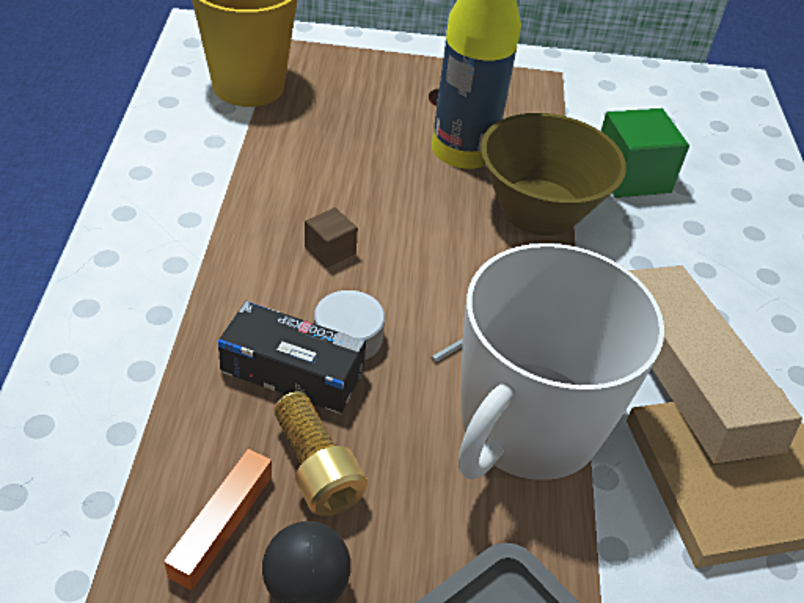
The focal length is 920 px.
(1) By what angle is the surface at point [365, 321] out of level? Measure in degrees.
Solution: 0
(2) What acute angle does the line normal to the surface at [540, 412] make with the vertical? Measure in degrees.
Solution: 85
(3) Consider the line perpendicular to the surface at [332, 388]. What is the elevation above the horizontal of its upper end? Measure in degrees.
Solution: 1
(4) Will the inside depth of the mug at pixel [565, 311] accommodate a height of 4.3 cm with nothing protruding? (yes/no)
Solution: Yes
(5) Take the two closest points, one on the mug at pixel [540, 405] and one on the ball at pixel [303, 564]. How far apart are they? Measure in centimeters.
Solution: 6.4
